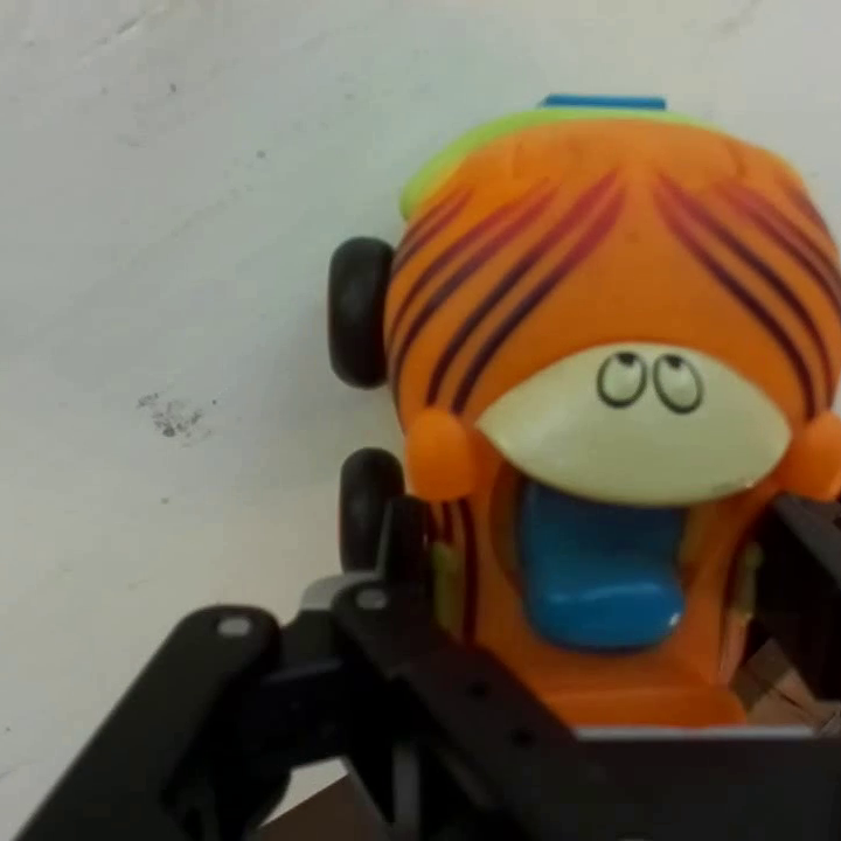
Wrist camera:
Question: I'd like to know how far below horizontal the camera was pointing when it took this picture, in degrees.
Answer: 68

